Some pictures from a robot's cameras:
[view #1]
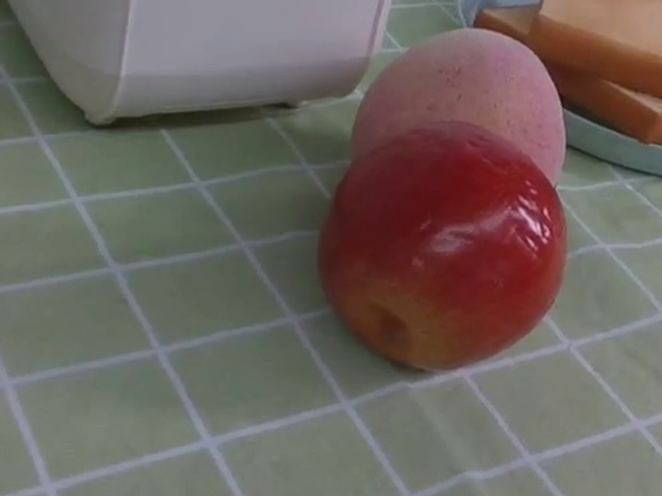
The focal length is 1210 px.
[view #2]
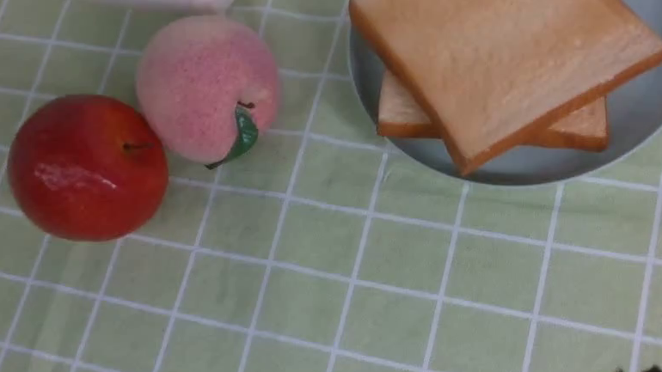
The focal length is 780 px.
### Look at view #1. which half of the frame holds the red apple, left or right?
right

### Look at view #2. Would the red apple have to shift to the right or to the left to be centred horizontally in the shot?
right

